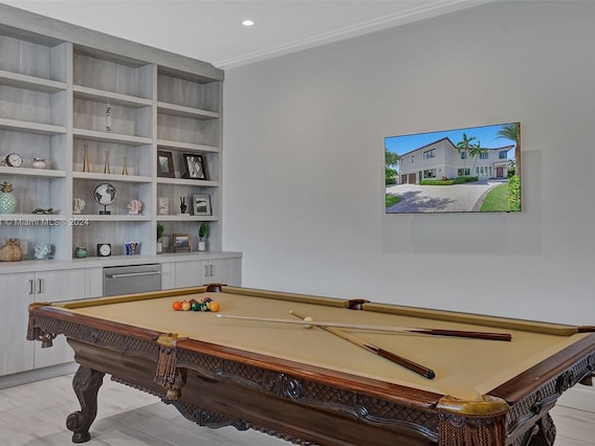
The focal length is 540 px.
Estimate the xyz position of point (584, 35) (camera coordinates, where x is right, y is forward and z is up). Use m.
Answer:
(1.86, 3.55, 1.22)

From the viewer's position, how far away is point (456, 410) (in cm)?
130

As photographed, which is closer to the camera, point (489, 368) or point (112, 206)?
point (489, 368)

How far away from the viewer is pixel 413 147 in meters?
4.14

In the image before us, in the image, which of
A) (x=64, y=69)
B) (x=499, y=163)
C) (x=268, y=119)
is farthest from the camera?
(x=268, y=119)

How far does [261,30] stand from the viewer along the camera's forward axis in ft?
14.9

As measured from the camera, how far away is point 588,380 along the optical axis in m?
1.98

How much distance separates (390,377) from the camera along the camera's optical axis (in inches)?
62.5

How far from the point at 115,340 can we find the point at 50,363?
7.21 feet

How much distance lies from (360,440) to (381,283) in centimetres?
278

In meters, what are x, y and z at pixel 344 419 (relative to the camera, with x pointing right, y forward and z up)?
(0.15, 1.78, -0.64)

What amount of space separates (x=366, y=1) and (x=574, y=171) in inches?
73.7

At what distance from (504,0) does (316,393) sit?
335cm

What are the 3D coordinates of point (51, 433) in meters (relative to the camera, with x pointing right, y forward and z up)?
(-1.37, 3.00, -1.18)

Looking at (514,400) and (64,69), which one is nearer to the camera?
(514,400)

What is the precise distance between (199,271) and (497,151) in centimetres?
288

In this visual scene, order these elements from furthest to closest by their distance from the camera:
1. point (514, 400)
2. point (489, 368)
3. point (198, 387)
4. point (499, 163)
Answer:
1. point (499, 163)
2. point (198, 387)
3. point (489, 368)
4. point (514, 400)

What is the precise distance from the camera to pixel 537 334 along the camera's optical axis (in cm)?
218

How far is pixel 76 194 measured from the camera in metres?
4.80

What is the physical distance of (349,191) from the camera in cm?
469

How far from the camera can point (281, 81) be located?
521 centimetres

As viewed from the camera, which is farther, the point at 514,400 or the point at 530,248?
the point at 530,248

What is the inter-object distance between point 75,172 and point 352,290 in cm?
254
